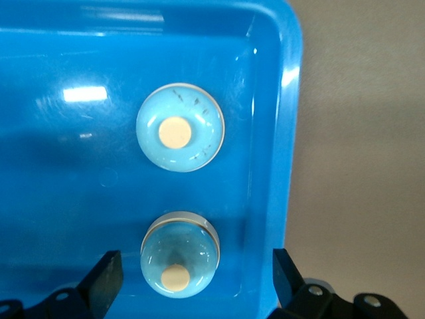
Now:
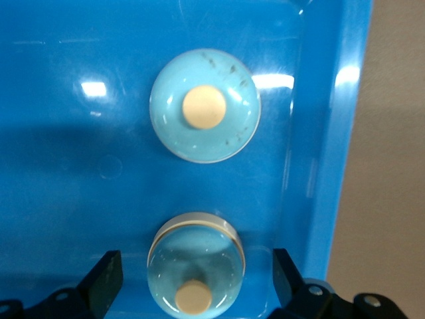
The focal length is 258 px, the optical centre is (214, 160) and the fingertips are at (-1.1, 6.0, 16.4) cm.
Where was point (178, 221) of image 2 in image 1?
[164, 219]
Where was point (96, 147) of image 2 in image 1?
[96, 161]
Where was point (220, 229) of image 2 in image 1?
[197, 224]
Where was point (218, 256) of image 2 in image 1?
[195, 246]
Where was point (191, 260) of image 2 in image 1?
[174, 249]
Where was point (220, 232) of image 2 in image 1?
[197, 227]
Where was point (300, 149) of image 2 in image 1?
[259, 153]
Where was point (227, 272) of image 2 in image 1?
[203, 258]
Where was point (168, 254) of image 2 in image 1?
[156, 245]
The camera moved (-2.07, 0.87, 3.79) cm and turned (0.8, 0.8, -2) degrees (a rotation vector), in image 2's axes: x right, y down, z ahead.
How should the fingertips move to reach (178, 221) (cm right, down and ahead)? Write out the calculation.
Same point in image 1: (164, 219)
Lens distortion: small
Corrected for the turn = (164, 219) rotated by (-0.8, -0.8, 2) degrees = (158, 221)
Shift in x = 158 - 178 = -20 px
Pixels from centre = 158 - 214 = -56 px
Depth = (focal length * move right - pixels from centre * move ahead) / shift = (258 * (-2.07) - (-56) * 3.79) / (-20) = (-534.06 - (-212.24)) / (-20) = -321.82 / (-20) = 16.1 cm
Right of the camera = (x - centre x) * depth / focal length = (178 - 214) * 16.1 / 258 = -2.2 cm
Down from the camera = (y - centre y) * depth / focal length = (221 - 160) * 16.1 / 258 = 3.8 cm
Offset = (right, down, depth) - fingertips = (-2.2, 3.8, 16.1) - (-1.1, 6.0, 16.4) = (-1.1, -2.2, -0.3) cm
Between the fingers? no
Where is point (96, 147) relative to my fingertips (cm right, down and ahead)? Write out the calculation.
Same point in image 1: (96, 161)
Lens distortion: small
Corrected for the turn = (96, 161) rotated by (-0.8, -0.8, 2) degrees = (92, 160)
Shift in y = 160 - 147 = 13 px
Pixels from centre = 160 - 160 = 0 px
Depth = (focal length * move down - pixels from centre * move ahead) / shift = (258 * 0.87 - 0 * 3.79) / 13 = (224.46 - 0) / 13 = 224.46 / 13 = 17.3 cm
Right of the camera = (x - centre x) * depth / focal length = (96 - 214) * 17.3 / 258 = -7.9 cm
Down from the camera = (y - centre y) * depth / focal length = (147 - 160) * 17.3 / 258 = -0.9 cm
Offset = (right, down, depth) - fingertips = (-7.9, -0.9, 17.3) - (-1.1, 6.0, 16.4) = (-6.8, -6.9, 0.9) cm
Between the fingers? no
